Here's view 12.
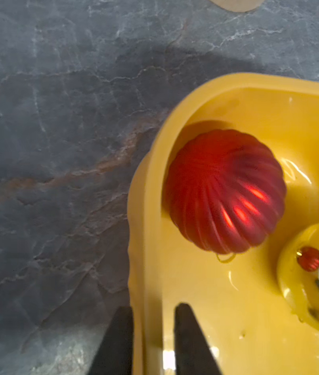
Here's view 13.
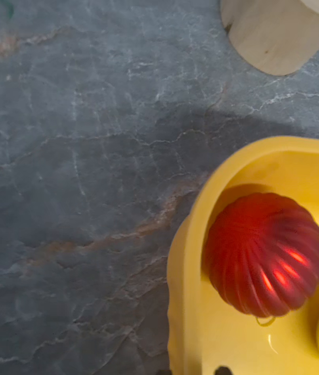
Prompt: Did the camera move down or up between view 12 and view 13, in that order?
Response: up

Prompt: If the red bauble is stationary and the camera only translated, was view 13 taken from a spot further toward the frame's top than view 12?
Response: yes

